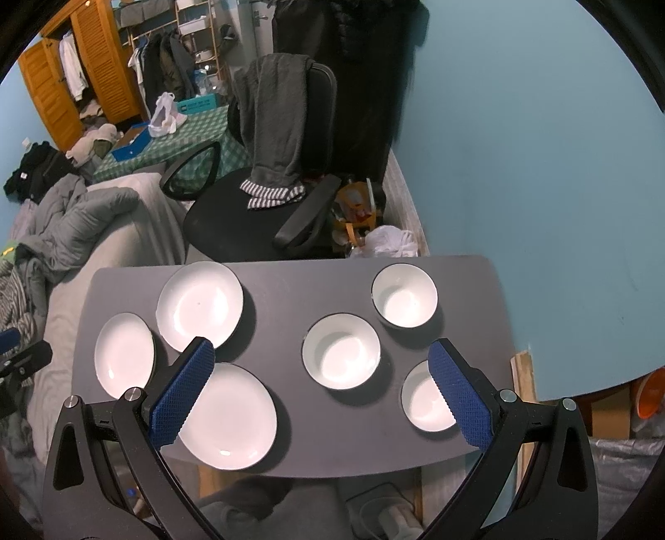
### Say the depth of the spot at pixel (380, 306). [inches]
16in

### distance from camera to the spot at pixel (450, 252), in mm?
654mm

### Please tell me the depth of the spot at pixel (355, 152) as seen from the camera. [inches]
43in

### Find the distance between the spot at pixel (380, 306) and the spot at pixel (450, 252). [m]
0.38m

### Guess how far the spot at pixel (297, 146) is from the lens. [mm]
740mm

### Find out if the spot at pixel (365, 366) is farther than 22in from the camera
No

